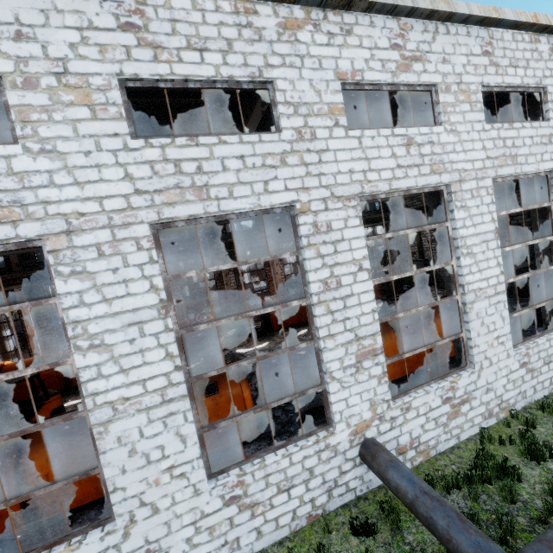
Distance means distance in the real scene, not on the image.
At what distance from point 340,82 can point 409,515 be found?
952cm

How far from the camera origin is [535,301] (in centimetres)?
1336

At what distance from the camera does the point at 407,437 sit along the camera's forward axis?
22.9 feet

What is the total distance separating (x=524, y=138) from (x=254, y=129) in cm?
846

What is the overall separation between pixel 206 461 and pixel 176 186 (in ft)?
17.7

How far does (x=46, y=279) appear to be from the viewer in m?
18.8

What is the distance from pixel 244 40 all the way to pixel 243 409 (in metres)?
9.28

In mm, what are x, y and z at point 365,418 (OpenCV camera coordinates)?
(2096, 3363, 6543)

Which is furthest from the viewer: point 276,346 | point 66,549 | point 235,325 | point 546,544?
point 235,325

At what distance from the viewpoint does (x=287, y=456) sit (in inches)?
233

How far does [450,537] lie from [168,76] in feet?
29.6

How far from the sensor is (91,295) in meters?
4.70

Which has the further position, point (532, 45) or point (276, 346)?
point (276, 346)

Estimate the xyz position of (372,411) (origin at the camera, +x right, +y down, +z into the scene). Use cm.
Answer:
(230, 323, 661)

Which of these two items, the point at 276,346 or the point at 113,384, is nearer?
the point at 113,384

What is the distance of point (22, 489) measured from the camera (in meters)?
6.77

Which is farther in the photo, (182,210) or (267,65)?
(267,65)

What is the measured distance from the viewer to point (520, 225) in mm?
18250

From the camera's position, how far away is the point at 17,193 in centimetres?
435

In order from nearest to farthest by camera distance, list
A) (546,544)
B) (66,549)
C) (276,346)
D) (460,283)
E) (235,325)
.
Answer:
(546,544), (66,549), (460,283), (276,346), (235,325)

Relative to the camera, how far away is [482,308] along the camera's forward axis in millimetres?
7758

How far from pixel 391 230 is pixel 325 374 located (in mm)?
25727

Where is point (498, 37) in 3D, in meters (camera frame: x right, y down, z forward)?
(6.26, -6.73, 7.79)
